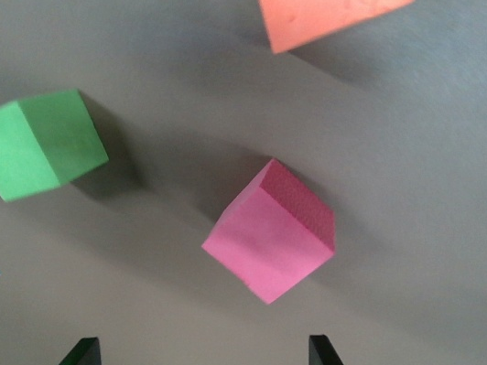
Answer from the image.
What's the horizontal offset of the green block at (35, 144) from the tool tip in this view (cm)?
Left 11.6 cm.
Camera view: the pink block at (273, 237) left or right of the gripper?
Right.
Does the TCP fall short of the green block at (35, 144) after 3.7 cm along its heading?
Yes.
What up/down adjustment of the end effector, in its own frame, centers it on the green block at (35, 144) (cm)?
Up 9.6 cm.
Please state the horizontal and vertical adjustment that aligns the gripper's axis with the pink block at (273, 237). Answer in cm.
Right 3.6 cm and up 4.1 cm.
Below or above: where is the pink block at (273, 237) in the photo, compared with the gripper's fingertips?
Above.
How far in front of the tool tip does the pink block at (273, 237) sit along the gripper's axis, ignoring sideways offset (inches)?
Approximately 1.5 in.
